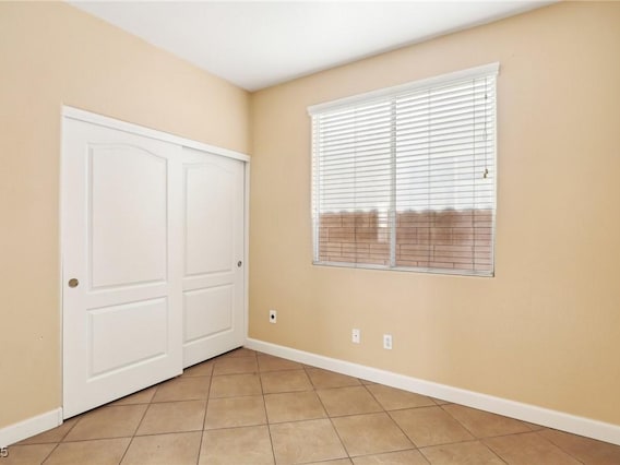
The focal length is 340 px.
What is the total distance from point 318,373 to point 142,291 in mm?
1705

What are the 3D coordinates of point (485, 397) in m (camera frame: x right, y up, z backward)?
(1.27, -1.20, -2.54)

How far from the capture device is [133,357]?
2673 mm

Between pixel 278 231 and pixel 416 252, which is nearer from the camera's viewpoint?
pixel 416 252

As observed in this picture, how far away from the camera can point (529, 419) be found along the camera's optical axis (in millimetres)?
2394

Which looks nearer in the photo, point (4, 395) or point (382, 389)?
point (4, 395)

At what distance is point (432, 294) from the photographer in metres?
2.75

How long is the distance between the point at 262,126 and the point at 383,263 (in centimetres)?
195

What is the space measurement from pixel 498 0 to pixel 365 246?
198 cm

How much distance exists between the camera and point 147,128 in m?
2.74

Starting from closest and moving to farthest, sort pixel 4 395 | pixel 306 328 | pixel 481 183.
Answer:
pixel 4 395, pixel 481 183, pixel 306 328

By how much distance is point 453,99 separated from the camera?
2684 millimetres

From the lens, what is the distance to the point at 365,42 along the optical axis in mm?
2787

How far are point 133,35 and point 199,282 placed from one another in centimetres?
216

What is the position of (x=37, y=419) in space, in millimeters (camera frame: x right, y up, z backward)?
(-1729, -1187, -2098)

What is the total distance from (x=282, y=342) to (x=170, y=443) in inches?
63.1

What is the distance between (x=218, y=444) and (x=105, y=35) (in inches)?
115

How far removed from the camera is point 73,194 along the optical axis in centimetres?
229

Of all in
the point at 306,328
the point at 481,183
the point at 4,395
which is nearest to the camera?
the point at 4,395

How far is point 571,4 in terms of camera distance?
2281 mm

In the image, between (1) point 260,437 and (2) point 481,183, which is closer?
(1) point 260,437

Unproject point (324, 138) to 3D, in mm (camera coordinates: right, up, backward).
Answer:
(138, 913, -3317)

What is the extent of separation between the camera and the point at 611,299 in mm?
2191
